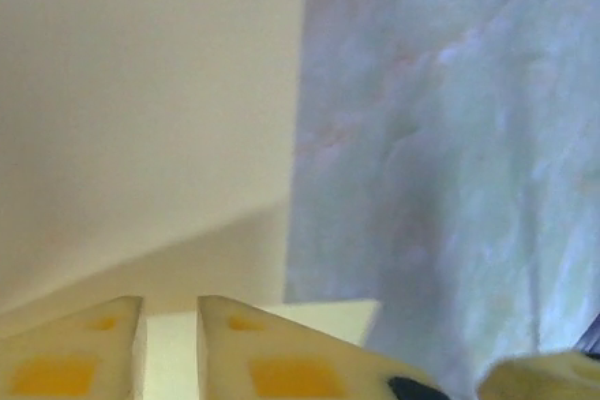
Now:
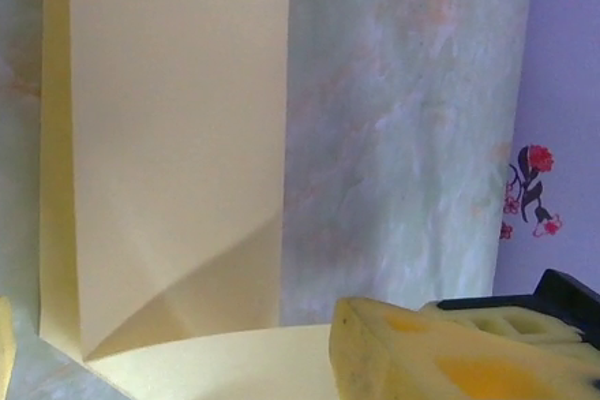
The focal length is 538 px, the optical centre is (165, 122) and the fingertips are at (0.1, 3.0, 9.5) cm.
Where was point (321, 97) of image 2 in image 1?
[348, 8]
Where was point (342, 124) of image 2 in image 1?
[385, 50]
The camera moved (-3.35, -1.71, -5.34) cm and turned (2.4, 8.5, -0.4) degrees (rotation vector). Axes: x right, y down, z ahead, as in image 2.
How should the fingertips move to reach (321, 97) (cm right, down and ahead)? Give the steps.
In image 1: (348, 8)
Lens distortion: small
Corrected for the turn = (348, 8) rotated by (-2.4, -8.5, 0.4) degrees = (262, 36)
Shift in y = 36 - 97 = -61 px
Pixels from centre = 36 - 122 = -86 px
Depth = (focal length × move down - pixels from centre × move ahead) / shift = (538 × (-1.71) - (-86) × (-5.34)) / (-61) = (-919.98 - 459.24) / (-61) = -1379.22 / (-61) = 22.6 cm
Right of the camera = (x - centre x) × depth / focal length = (321 - 165) × 22.6 / 538 = 6.6 cm
Down from the camera = (y - centre y) × depth / focal length = (97 - 122) × 22.6 / 538 = -1.1 cm
Offset = (right, down, depth) - fingertips = (6.6, -1.1, 22.6) - (0.1, 3.0, 9.5) = (6.5, -4.1, 13.1) cm
Between the fingers? no
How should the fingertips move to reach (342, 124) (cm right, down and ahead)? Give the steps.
In image 1: (385, 50)
Lens distortion: small
Corrected for the turn = (385, 50) rotated by (-2.4, -8.5, 0.4) degrees = (296, 77)
Shift in y = 77 - 124 = -47 px
Pixels from centre = 77 - 122 = -45 px
Depth = (focal length × move down - pixels from centre × move ahead) / shift = (538 × (-1.71) - (-45) × (-5.34)) / (-47) = (-919.98 - 240.3) / (-47) = -1160.28 / (-47) = 24.7 cm
Right of the camera = (x - centre x) × depth / focal length = (342 - 165) × 24.7 / 538 = 8.1 cm
Down from the camera = (y - centre y) × depth / focal length = (124 - 122) × 24.7 / 538 = 0.1 cm
Offset = (right, down, depth) - fingertips = (8.1, 0.1, 24.7) - (0.1, 3.0, 9.5) = (8.0, -2.9, 15.2) cm
Between the fingers? no
